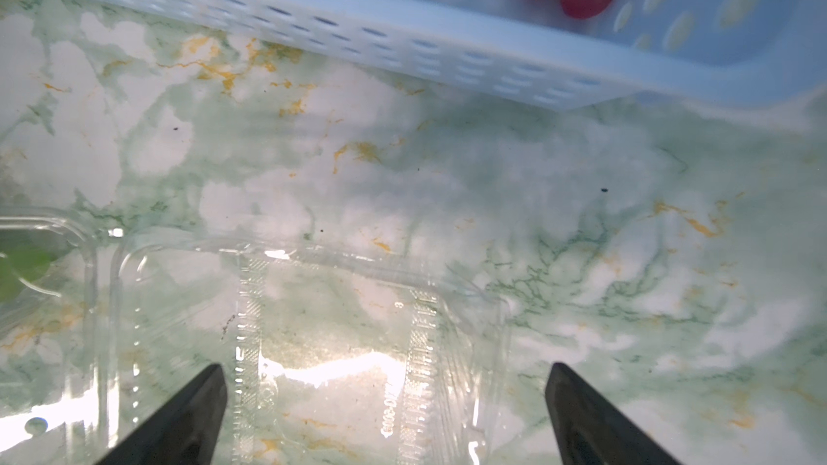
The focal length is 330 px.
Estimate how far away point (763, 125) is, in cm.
13.0
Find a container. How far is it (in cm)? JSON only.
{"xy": [360, 351], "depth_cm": 16.1}
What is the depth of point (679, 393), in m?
0.142
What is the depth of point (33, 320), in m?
0.187
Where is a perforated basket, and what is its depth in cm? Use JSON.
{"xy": [713, 27], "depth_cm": 7.4}
